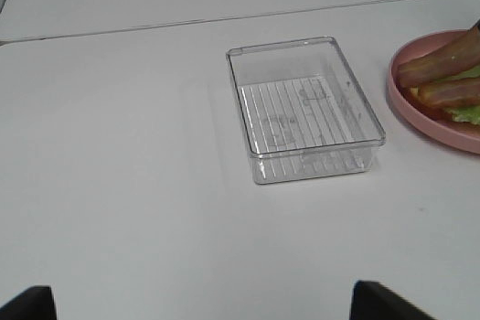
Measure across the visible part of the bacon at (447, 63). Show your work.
Real size ~ 3.4 cm
Endpoints: (439, 47), (453, 74)
Size in pixels = sqrt((453 - 439)**2 + (74 - 47)**2) = 30 px
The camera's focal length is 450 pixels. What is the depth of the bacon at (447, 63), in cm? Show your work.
Depth = focal length * real size / size in pixels = 450 * 3.4 / 30 = 51.0 cm
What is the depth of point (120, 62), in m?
0.643
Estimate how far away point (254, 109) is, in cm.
55.8
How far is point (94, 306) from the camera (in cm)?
39.7
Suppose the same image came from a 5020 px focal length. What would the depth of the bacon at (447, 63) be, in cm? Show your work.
Depth = focal length * real size / size in pixels = 5020 * 3.4 / 30 = 568.9 cm
